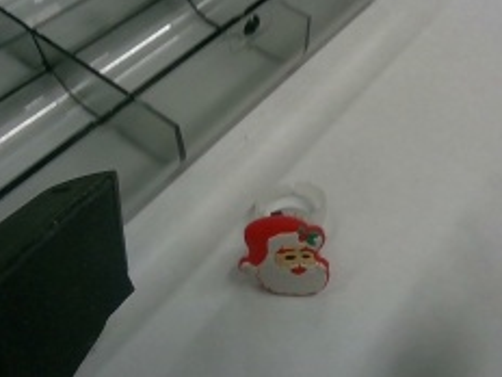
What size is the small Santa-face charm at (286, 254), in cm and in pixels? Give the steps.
Actual size ≈ 2.0 cm
Opposite edges: (248, 248), (327, 262)
Size in the image = √((327 − 248)² + (262 − 248)²) = 80 px
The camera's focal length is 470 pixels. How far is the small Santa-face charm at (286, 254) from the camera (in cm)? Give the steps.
Distance from the camera = focal length × actual size / size in the image = 470 × 2.0 / 80 = 11.8 cm
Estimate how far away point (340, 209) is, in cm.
14.3
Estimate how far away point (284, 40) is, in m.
0.148
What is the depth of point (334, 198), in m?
0.145
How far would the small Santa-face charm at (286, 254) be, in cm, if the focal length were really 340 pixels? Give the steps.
Distance from the camera = focal length × actual size / size in the image = 340 × 2.0 / 80 = 8.5 cm
